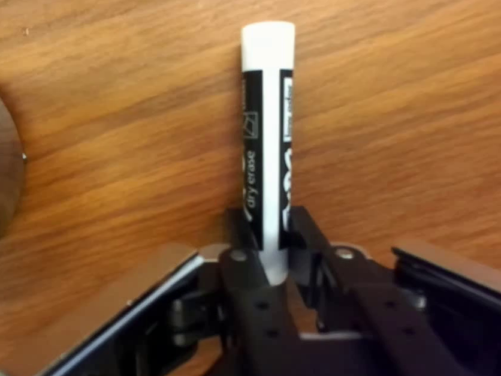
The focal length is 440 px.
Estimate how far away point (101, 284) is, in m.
0.19
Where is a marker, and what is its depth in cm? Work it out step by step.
Pixel: (265, 35)
Endpoints: (243, 153), (290, 153)
Apparent size = 290 - 243 = 47 px
Real size ≈ 1.6 cm
Distance = focal length * real size / apparent size = 440 * 1.6 / 47 = 15.0 cm
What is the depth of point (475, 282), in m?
0.11
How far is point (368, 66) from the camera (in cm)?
16.9
